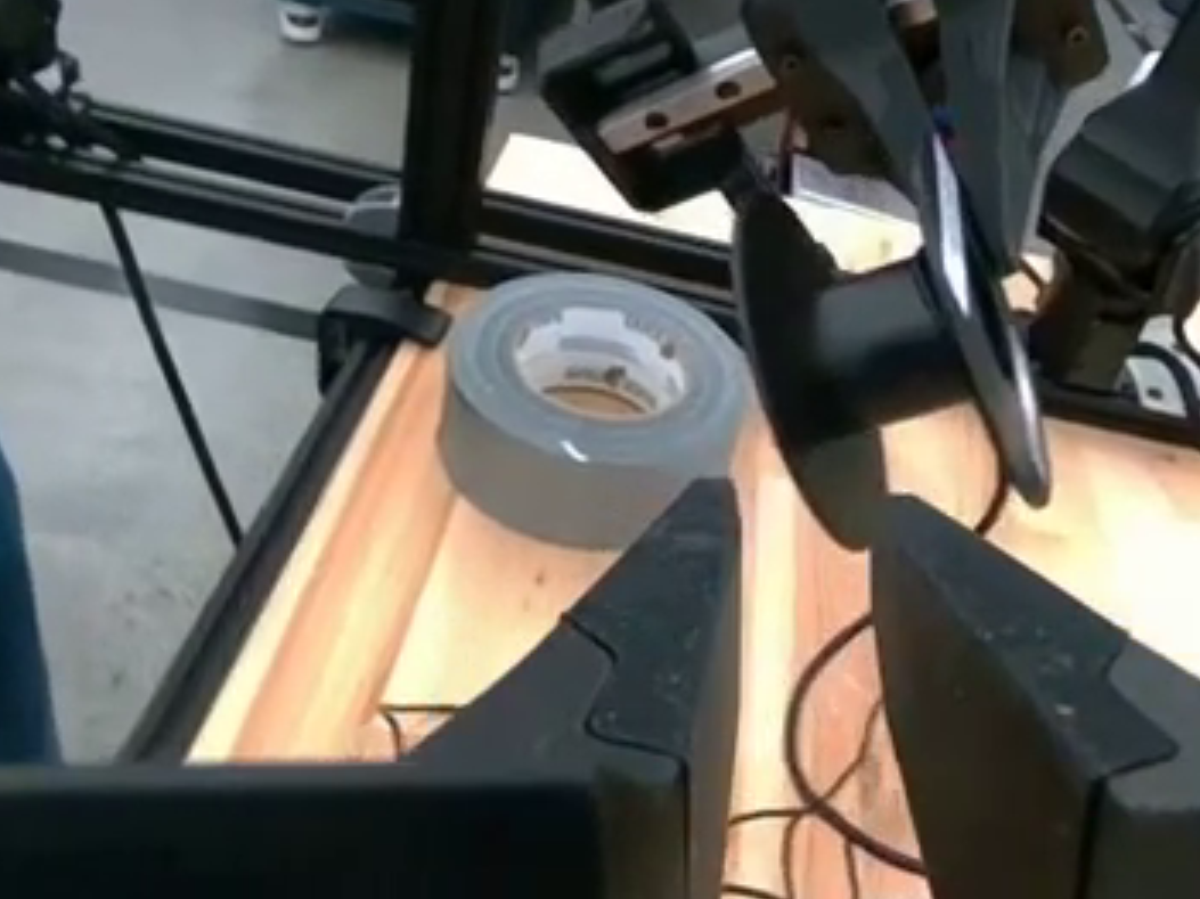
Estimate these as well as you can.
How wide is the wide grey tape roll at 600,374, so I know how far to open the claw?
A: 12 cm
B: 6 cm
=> A
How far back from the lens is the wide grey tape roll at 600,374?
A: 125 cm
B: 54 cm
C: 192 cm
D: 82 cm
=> B
